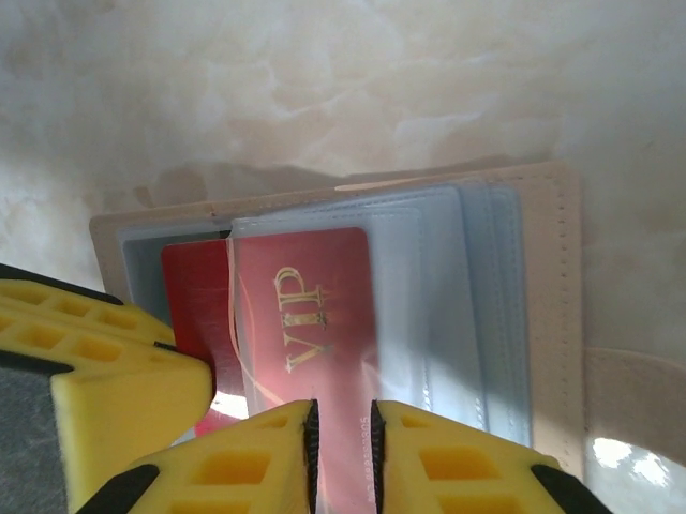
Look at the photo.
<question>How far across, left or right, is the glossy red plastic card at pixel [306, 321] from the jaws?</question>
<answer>10 mm left.</answer>
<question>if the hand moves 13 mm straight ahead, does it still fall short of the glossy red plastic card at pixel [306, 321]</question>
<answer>Yep.</answer>
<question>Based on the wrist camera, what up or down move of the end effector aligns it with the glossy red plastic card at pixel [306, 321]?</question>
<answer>9 mm up.</answer>
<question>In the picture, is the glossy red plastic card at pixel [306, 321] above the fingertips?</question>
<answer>Yep.</answer>
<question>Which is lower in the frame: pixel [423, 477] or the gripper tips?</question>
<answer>Pixel [423, 477].</answer>
